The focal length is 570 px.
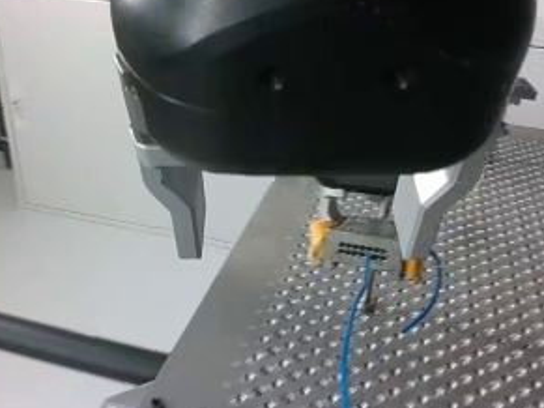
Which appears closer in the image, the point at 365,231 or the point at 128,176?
the point at 365,231

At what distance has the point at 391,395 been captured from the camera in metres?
0.401

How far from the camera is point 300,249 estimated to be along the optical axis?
55.3cm

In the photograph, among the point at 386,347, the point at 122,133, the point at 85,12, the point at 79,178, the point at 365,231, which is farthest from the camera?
the point at 79,178

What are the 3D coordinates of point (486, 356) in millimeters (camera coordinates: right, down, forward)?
(166, 118, 443)

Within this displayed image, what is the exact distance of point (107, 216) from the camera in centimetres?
178.8

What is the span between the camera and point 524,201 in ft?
2.212

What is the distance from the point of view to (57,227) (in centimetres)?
176.5

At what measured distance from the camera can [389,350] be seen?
44.0cm

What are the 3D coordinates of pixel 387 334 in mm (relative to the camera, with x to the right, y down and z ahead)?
(93, 104, 456)

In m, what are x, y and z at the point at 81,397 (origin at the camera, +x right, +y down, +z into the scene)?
(-0.418, 0.424, 1.232)

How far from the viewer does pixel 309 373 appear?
1.371 feet

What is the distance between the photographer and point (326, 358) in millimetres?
427

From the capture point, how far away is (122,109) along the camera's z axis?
1586 millimetres

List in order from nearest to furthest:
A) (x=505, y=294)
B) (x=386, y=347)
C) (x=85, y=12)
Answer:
(x=386, y=347), (x=505, y=294), (x=85, y=12)

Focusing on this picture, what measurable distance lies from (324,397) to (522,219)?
0.359m

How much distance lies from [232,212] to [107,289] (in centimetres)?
41.4

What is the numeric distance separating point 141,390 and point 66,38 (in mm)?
1342

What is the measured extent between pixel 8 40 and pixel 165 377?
146.5 cm

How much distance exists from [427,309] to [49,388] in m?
1.041

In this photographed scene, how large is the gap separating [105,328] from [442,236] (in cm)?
104.1

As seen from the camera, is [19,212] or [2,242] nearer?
[2,242]
